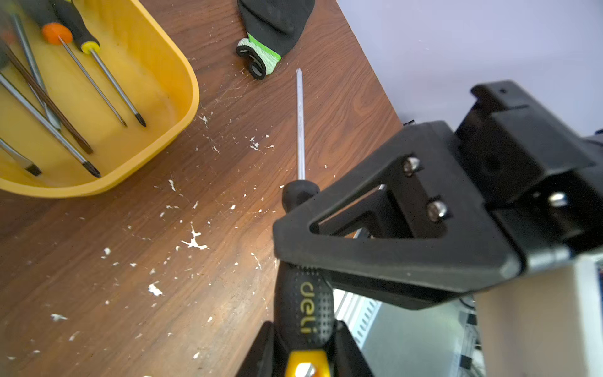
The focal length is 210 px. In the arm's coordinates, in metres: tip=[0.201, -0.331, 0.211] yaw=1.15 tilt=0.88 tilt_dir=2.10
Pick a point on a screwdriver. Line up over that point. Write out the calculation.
Screwdriver: at (304, 293)
Spot straight below the gripper: (302, 323)
Gap right in the picture ≈ -0.008 m
Gap up in the picture ≈ 0.014 m
Picture right, in the arm's axes = (cos(yaw), sin(yaw)) = (cos(1.15), sin(1.15)) = (0.408, 0.913)
Picture up, in the arm's axes = (-sin(yaw), cos(yaw)) = (-0.913, 0.408)
Move = gap right * picture right + gap up * picture up = -0.008 * (0.408, 0.913) + 0.014 * (-0.913, 0.408) = (-0.016, -0.002) m
Goal = tip + move = (0.201, -0.331) + (-0.016, -0.002) = (0.185, -0.333) m
Distance to move = sqrt((-0.016)^2 + (-0.002)^2) = 0.016 m
Lined up before the move (within 0.02 m)? 0.016 < 0.02, so yes
